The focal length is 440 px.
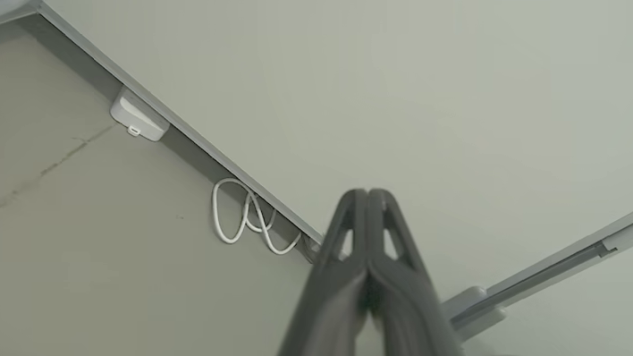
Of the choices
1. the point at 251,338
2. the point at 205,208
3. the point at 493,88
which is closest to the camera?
the point at 493,88

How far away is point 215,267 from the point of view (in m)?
0.772

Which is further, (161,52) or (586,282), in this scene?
(586,282)

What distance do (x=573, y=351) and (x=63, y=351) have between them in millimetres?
1010

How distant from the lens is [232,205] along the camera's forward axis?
88.7 cm

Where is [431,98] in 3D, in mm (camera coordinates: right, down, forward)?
(190, -130, 696)

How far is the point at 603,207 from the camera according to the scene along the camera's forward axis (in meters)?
0.744

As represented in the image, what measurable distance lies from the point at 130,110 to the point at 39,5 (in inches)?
8.00

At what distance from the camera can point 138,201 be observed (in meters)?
0.742

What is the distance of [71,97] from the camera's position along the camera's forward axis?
76.9 centimetres

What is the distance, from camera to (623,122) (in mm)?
653

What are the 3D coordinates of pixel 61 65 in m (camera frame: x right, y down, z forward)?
(-0.428, -0.191, 0.794)

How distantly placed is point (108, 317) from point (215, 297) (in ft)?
0.553

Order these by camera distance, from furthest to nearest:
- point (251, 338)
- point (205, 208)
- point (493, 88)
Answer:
point (205, 208) > point (251, 338) > point (493, 88)

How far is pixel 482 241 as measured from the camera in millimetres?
836

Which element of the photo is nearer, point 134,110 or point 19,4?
point 19,4

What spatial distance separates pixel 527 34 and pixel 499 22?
1.90 inches

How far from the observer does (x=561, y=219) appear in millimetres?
776

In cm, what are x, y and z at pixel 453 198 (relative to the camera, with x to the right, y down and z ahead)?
(25.8, 3.8, 79.1)

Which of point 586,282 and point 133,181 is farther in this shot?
point 586,282

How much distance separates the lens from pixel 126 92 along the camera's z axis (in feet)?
2.670

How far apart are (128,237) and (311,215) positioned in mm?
322

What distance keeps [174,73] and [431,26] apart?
16.72 inches
